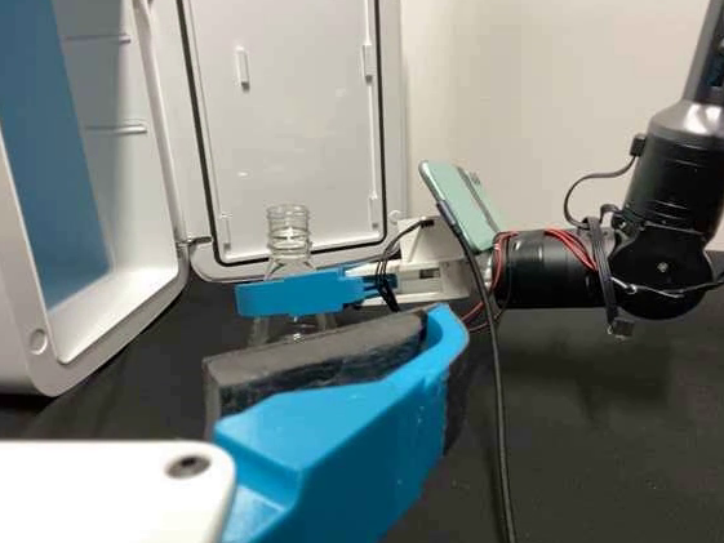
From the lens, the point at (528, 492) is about 14 in away.
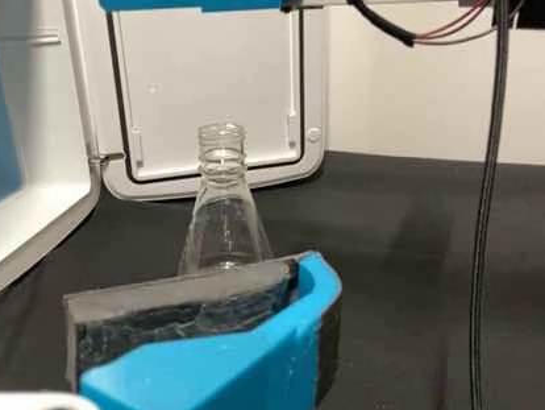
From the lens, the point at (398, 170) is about 29 in away.
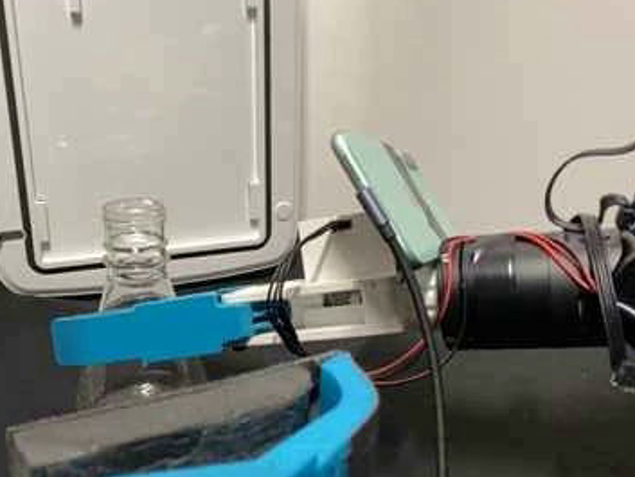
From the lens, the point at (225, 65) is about 26 in away.
